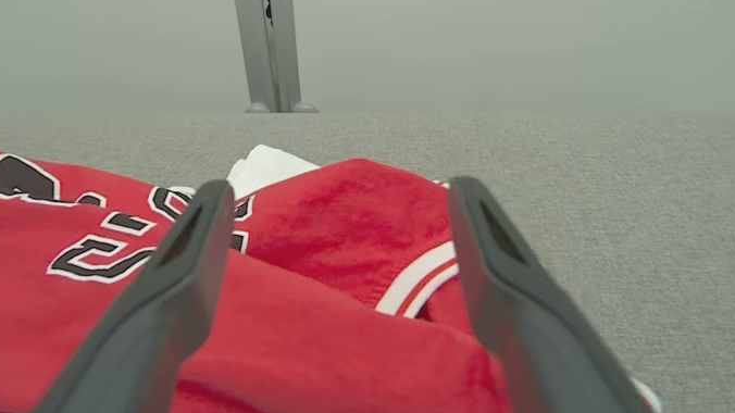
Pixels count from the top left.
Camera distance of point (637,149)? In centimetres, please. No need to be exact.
39 centimetres.
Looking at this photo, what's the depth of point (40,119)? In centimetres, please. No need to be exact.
44 centimetres.
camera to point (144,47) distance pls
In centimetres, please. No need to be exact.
72 centimetres.
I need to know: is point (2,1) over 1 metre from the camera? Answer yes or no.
No.
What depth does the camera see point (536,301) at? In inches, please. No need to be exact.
3 inches.
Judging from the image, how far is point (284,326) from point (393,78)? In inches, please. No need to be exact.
24 inches.
